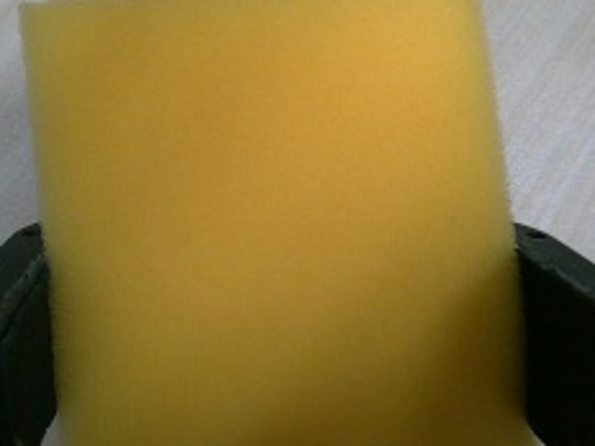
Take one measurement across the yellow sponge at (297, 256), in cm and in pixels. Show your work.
True size ≈ 6.8 cm
Edge pixels: (52, 281), (511, 236)
Apparent size = √((511 − 52)² + (281 − 236)²) = 461 px
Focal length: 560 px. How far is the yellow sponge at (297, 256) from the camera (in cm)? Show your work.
Distance from the camera = focal length × true size ÷ apparent size = 560 × 6.8 ÷ 461 = 8.3 cm
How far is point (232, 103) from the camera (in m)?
0.076
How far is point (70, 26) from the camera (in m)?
0.080
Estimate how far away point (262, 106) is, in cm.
7.6
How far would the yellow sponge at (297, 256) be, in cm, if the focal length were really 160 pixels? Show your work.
Distance from the camera = focal length × true size ÷ apparent size = 160 × 6.8 ÷ 461 = 2.4 cm
